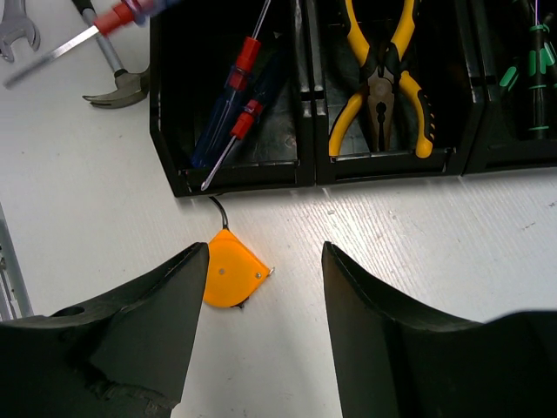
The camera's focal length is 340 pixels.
Q1. Would a small pan to the left move the wrench @ (16, 26) closer to the edge of the picture?
A1. No.

Q2. After the wrist spins the camera 360 degrees about its viewing axis, where does the wrench @ (16, 26) appear, left or right?
A2. Left.

